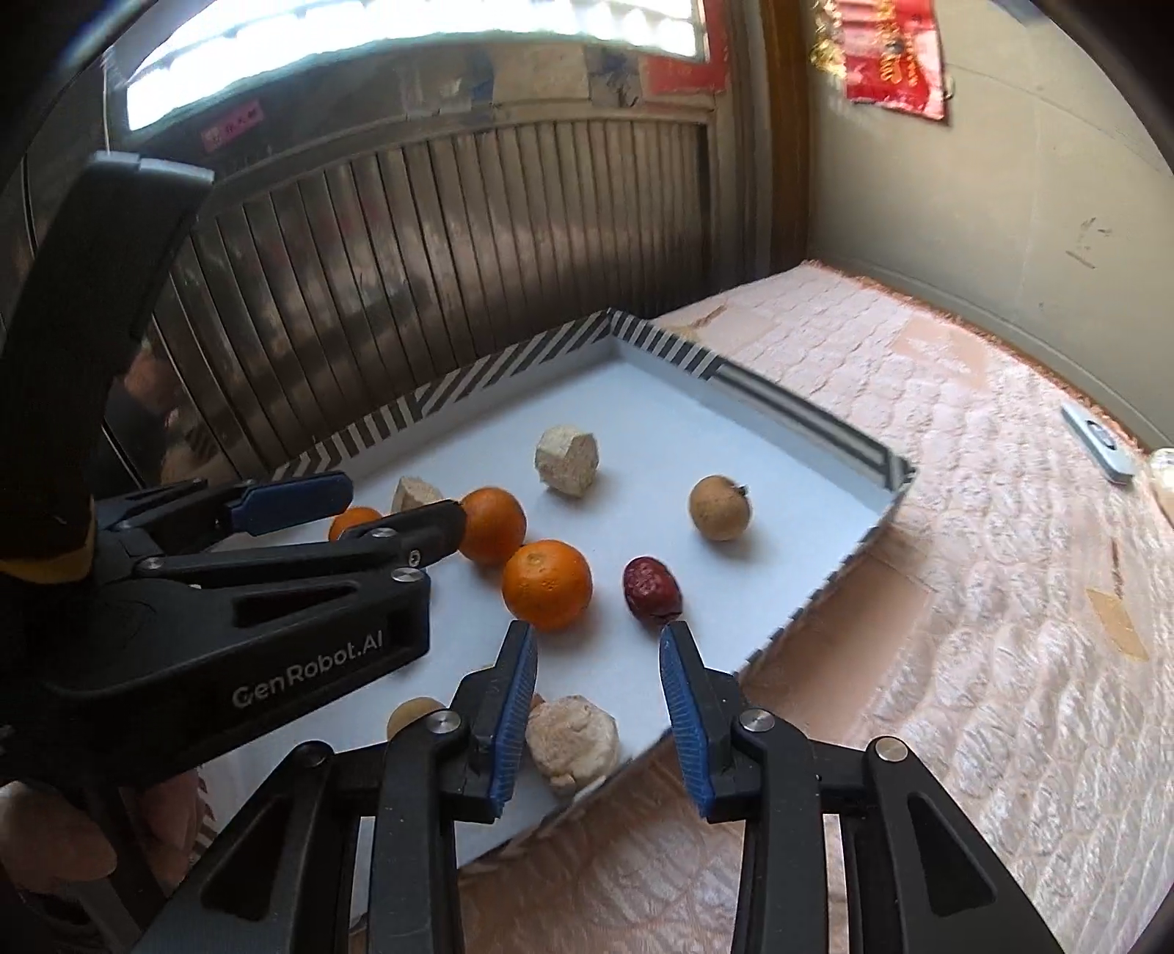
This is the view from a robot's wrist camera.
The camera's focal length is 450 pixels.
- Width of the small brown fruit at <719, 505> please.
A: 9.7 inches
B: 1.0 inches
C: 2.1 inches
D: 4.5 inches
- B
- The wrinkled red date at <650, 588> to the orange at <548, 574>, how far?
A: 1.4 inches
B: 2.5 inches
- A
